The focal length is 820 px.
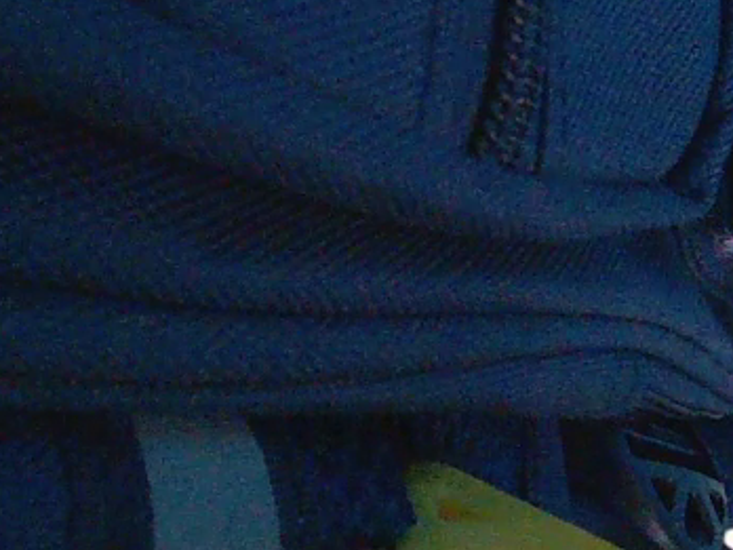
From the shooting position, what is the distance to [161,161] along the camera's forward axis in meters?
0.062

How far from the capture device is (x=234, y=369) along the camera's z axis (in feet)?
0.213

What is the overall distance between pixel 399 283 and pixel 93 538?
33 millimetres

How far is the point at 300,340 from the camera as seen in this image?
0.228 feet

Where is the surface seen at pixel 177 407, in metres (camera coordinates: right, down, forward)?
(-0.014, 0.010, 0.064)

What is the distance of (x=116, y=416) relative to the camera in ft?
0.204

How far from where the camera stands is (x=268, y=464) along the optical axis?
6.8 cm

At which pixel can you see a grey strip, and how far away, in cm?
[209, 517], 6.2 cm

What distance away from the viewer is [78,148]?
0.058 meters

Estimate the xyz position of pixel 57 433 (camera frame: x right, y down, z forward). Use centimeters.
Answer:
(-2.2, 1.1, 5.9)

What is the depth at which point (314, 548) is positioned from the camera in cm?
6.8

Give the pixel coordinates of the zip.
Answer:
(506, 24)

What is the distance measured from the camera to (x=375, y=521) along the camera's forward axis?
0.248 feet
